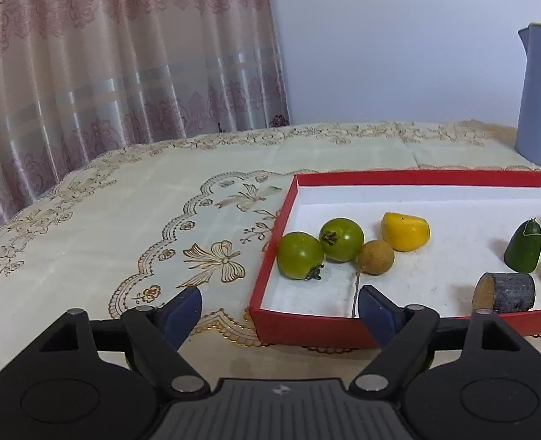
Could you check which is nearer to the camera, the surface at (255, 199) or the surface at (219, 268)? the surface at (219, 268)
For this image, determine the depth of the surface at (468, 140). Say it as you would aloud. forty-six centimetres
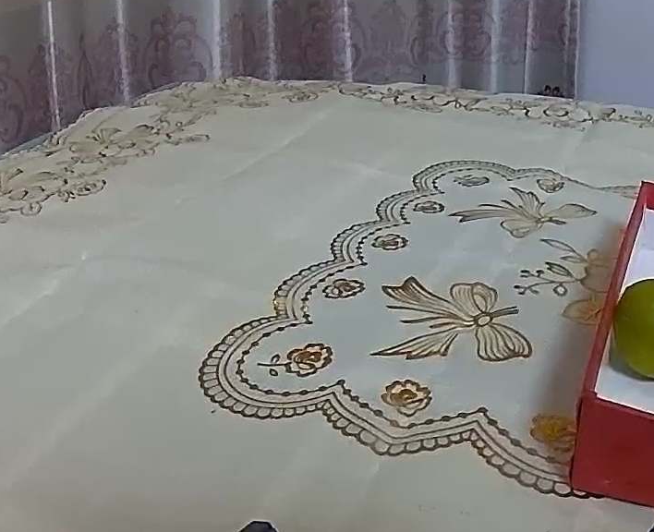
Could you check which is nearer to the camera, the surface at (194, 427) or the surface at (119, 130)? the surface at (194, 427)
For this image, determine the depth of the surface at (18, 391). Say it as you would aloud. twenty-six centimetres
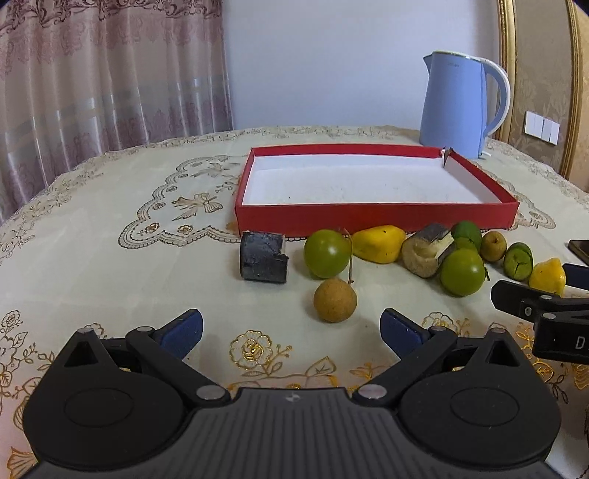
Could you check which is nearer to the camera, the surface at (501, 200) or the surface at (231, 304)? the surface at (231, 304)
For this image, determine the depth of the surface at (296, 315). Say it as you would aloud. seventeen centimetres
